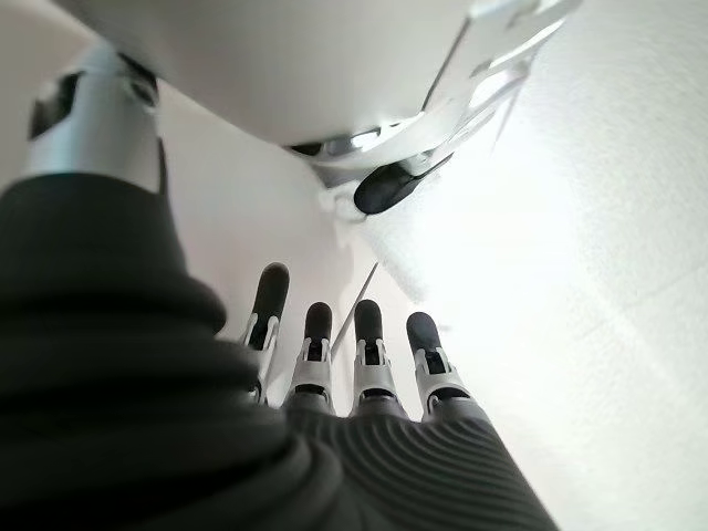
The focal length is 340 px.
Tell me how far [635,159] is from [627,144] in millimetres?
27

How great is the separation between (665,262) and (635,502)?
0.413 m

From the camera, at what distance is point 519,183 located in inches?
22.80

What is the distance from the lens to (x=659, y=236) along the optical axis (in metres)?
0.556

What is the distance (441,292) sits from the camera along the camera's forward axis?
2.041 ft

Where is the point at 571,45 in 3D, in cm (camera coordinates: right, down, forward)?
(36.9, -30.5, 54.6)

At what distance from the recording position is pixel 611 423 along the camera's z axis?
59.7 cm

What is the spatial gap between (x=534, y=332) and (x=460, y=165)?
0.311 meters

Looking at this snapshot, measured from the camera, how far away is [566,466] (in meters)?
0.618

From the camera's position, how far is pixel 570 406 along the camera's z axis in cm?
60.6

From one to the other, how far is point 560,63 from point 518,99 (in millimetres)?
75

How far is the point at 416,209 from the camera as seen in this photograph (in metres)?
0.614

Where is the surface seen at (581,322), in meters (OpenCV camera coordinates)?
(0.414, 0.127, 0.588)

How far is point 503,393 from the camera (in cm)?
62.3

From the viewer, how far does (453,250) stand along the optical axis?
610 mm

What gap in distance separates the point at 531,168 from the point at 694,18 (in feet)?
0.979

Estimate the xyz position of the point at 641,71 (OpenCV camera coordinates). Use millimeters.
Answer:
(466, -261, 536)

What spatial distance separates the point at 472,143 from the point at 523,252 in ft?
0.663
